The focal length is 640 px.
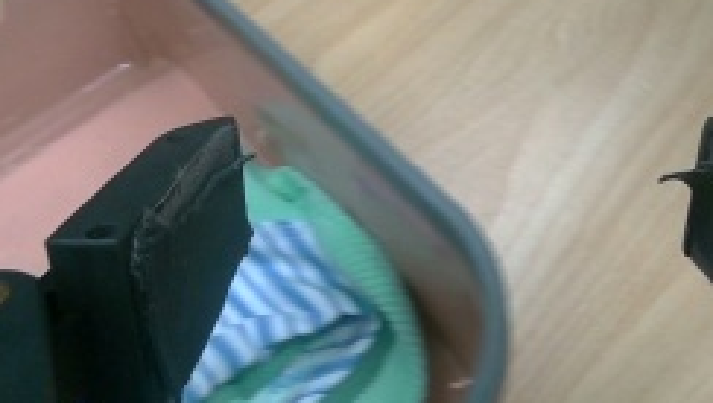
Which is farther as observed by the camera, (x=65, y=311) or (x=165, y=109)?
(x=165, y=109)

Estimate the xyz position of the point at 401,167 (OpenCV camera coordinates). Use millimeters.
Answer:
(11, -8, 151)

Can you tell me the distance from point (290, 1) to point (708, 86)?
208mm

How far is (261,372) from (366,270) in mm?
45

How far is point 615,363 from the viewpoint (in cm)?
20.1

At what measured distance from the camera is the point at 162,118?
0.983 feet

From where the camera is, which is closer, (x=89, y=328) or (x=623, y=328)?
(x=89, y=328)

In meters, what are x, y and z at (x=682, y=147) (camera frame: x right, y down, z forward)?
(0.127, -0.021, 0.235)

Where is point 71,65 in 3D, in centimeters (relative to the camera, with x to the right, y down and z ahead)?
(-13.3, -6.4, 30.9)

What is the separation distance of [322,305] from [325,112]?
2.60 inches

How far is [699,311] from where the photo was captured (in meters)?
0.20

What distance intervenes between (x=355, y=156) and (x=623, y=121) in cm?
13.9

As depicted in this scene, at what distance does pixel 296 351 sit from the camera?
0.665 feet

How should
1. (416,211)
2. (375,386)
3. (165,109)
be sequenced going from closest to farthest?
1. (416,211)
2. (375,386)
3. (165,109)

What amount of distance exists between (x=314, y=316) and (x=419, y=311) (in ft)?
0.11

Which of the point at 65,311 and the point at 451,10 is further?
the point at 451,10

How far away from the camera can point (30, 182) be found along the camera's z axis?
29.4 cm

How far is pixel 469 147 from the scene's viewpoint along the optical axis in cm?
25.8

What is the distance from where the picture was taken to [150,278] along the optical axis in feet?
0.24

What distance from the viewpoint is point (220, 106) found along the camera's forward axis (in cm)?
28.9

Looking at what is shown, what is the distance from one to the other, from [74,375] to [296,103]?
118mm

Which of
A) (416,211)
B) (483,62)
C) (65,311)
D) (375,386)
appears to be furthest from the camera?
(483,62)

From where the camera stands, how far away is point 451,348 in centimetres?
20.3
